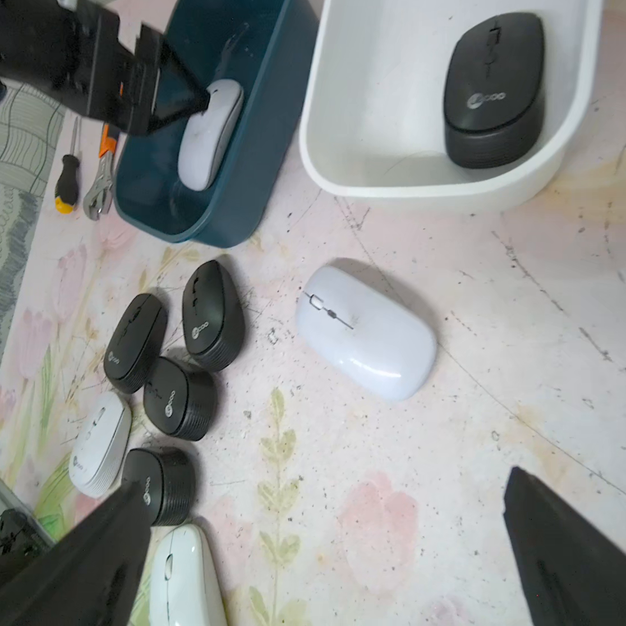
Input: Approach-axis distance from fingertips to the white Lecoo mouse at <357, 327>, please. Give it in centimetres. Answer in a sentence.
Output: The fingertips would draw even with the white Lecoo mouse at <357, 327> after a forward move of 15 centimetres.
Input: Approach-axis distance from fingertips to the neighbour black mouse at <133, 350>, please. Give it in centimetres. Answer in a sentence.
Output: The fingertips would draw even with the neighbour black mouse at <133, 350> after a forward move of 24 centimetres.
Input: Approach-axis distance from fingertips to the white bin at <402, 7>, please. Give it in centimetres. Answer in a sentence.
Output: The fingertips would draw even with the white bin after a forward move of 30 centimetres.
Input: To center the gripper on the white bin, go left or right? Answer in a sentence.
Output: Compared with the jaws, the white bin is off to the right.
Input: What direction, left or right, puts the gripper in line with the white Lecoo mouse at <357, 327>? Answer in a sentence.
Output: With the gripper as reference, the white Lecoo mouse at <357, 327> sits to the right.
Input: How far do I shift left or right to line up with the neighbour black mouse at <133, 350> (centimetres)? Answer in a sentence.
Output: The lateral offset of the neighbour black mouse at <133, 350> from the gripper fingertips is 19 centimetres to the left.
Input: As seen by the hand camera, should the hand move up or down to line up on the white bin? Answer in a sentence.
Output: Going by the hand-eye camera, the hand must shift toward the white bin up.
